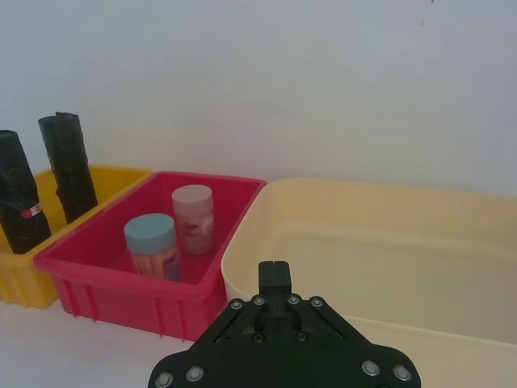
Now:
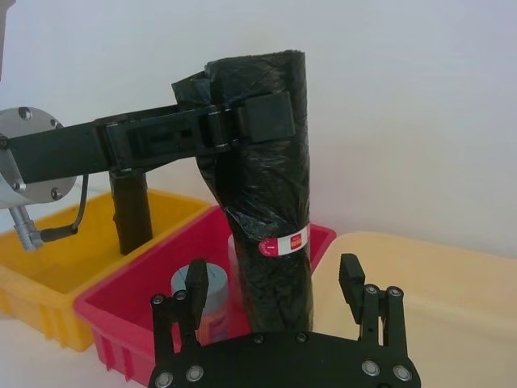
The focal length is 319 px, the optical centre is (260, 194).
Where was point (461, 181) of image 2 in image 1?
[364, 128]
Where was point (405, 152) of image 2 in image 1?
[318, 107]
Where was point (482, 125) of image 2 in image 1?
[375, 79]
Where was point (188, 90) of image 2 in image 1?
moved
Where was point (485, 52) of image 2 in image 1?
[371, 17]
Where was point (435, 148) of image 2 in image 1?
[342, 101]
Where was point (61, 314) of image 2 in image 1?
[21, 274]
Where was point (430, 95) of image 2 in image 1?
[333, 56]
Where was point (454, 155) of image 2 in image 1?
[357, 106]
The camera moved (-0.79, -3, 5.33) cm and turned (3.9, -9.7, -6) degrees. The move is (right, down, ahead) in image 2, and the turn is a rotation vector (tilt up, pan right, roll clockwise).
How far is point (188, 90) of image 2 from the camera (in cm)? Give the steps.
In image 1: it moved, so can't triangulate
Depth by eye ≈ 13.5 cm
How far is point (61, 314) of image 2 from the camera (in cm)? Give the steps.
In image 1: (21, 274)
Lens distortion: small
Corrected for the turn = (21, 274) rotated by (-3.9, 9.7, 6) degrees = (86, 267)
Parallax in y = 267 - 314 = -47 px
Pixels from centre = 267 - 194 = 73 px
Depth = (focal length · move down - pixels from centre · move ahead) / parallax = (319 · (-3) - 73 · 5.33) / (-47) = (-957 - 389.09) / (-47) = -1346.09 / (-47) = 28.6 cm
